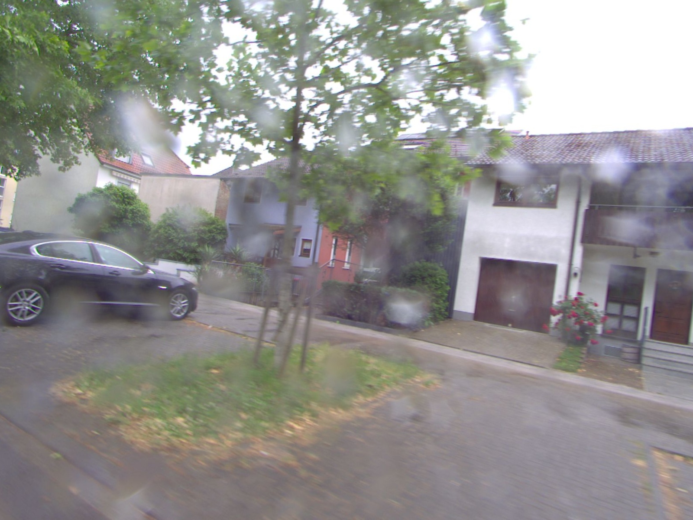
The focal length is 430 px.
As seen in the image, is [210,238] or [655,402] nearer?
[655,402]

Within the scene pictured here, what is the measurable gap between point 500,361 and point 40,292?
8905 mm

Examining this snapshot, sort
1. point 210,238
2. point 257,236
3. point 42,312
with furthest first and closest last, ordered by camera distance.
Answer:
point 257,236 > point 210,238 > point 42,312

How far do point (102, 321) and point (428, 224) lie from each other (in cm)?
856

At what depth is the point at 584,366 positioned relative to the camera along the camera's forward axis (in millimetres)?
10371

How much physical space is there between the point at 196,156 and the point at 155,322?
3887 millimetres

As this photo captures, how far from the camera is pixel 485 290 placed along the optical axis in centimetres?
1450

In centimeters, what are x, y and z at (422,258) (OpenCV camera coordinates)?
(245, -6, 1375)

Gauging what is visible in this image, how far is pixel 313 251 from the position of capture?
70.1ft

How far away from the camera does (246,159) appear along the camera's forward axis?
23.2 ft

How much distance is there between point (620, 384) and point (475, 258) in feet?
20.9

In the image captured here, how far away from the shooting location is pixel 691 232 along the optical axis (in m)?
11.3

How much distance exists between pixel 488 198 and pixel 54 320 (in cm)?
1250

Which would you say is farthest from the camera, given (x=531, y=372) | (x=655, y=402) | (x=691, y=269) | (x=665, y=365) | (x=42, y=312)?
(x=691, y=269)

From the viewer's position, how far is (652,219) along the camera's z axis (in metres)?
11.8

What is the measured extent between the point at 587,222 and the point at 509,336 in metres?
4.06

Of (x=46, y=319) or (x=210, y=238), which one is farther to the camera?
(x=210, y=238)

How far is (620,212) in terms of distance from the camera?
12241mm

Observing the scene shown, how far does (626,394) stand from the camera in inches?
308

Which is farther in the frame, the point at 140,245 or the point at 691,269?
the point at 140,245

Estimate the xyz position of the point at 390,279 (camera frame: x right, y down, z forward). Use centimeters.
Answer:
(162, 68, 1543)

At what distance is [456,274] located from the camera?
14.8 meters

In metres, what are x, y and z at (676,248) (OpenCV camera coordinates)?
(9.00, -0.30, 11.41)
